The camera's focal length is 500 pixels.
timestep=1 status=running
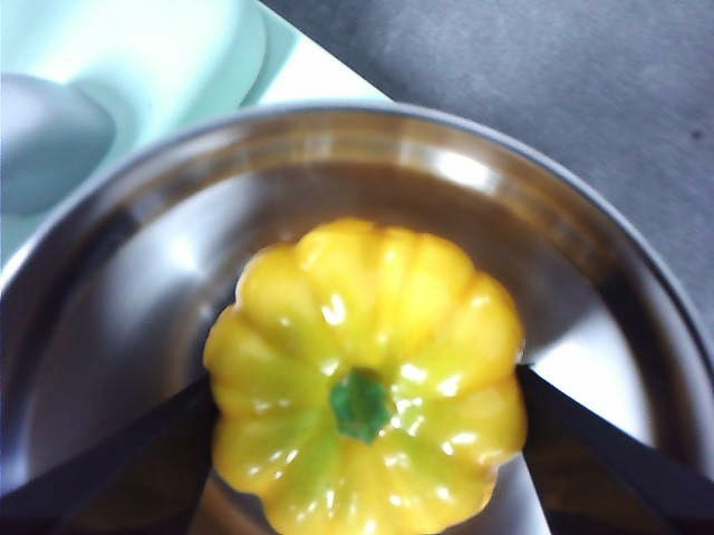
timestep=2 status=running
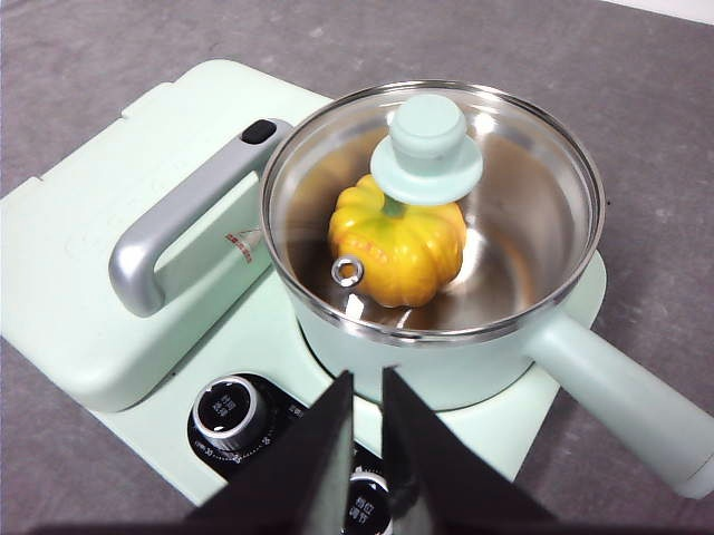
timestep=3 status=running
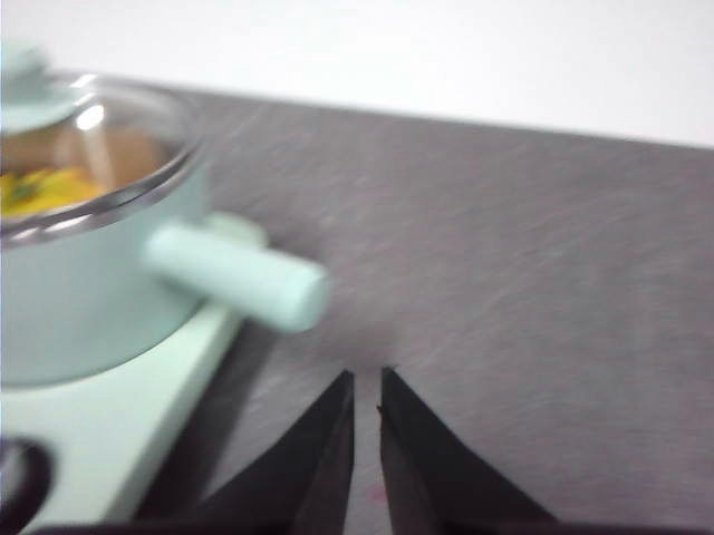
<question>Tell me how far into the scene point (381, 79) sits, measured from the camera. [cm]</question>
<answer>approximately 67.7 cm</answer>
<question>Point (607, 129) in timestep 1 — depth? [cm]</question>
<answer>approximately 23.5 cm</answer>
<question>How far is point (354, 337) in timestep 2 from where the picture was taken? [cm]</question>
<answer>approximately 21.2 cm</answer>
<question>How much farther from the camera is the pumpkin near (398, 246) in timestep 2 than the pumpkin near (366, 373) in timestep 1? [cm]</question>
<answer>17.3 cm</answer>
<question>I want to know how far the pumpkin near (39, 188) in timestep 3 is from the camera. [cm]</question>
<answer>approximately 28.4 cm</answer>
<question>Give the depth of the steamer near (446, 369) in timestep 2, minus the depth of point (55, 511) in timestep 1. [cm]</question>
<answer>15.1 cm</answer>
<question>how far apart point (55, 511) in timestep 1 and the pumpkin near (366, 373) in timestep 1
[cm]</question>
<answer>approximately 5.3 cm</answer>
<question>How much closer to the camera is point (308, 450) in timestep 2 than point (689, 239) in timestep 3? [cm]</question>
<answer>39.6 cm</answer>
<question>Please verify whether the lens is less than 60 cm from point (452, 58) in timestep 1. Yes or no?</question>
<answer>yes</answer>
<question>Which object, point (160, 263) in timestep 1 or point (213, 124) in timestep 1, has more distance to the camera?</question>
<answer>point (160, 263) in timestep 1</answer>
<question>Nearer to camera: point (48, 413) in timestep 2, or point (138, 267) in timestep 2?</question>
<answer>point (138, 267) in timestep 2</answer>
